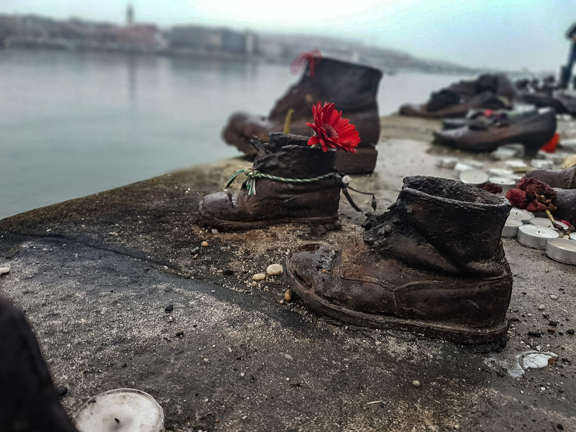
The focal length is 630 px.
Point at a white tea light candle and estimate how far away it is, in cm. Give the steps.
Location: (546, 223)
Edges: (530, 220), (568, 226)
Size in pixels = √((568 - 530)² + (226 - 220)²) = 38 px
Actual size ≈ 3.9 cm
Depth = focal length × actual size / size in pixels = 630 × 3.9 / 38 = 64.7 cm
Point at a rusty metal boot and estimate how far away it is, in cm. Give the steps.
Location: (417, 266)
Edges: (291, 285), (502, 254)
Size in pixels = √((502 - 291)² + (285 - 254)²) = 213 px
Actual size ≈ 14.7 cm
Depth = focal length × actual size / size in pixels = 630 × 14.7 / 213 = 43.5 cm
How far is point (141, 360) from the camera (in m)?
0.397
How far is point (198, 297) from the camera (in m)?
0.468
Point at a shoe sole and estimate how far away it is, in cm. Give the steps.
Location: (394, 321)
Edges: (289, 284), (505, 345)
Size in pixels = √((505 - 289)² + (345 - 284)²) = 224 px
Actual size ≈ 15.5 cm
Depth = focal length × actual size / size in pixels = 630 × 15.5 / 224 = 43.6 cm
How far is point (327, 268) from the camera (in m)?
0.468
